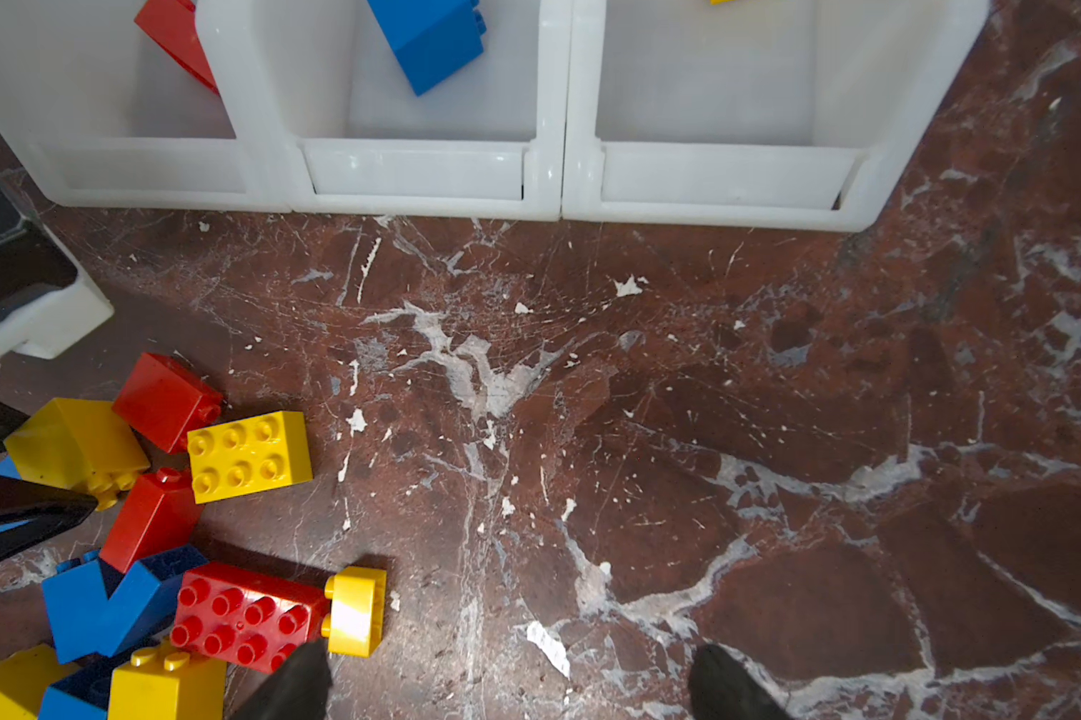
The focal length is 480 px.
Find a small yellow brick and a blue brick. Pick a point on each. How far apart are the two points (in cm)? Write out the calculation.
Small yellow brick: at (356, 587), depth ~ 21.5 cm
Blue brick: at (422, 1), depth ~ 20.6 cm
Offset in the image plane ~ 24.0 cm
Depth offset = 21.5 - 20.6 = 0.9 cm
Distance = sqrt(offset in the image plane**2 + depth offset**2) = sqrt(24.0**2 + 0.9**2) = 24.0 cm
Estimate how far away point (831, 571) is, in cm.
20.8
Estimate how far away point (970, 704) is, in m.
0.199
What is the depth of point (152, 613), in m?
0.219
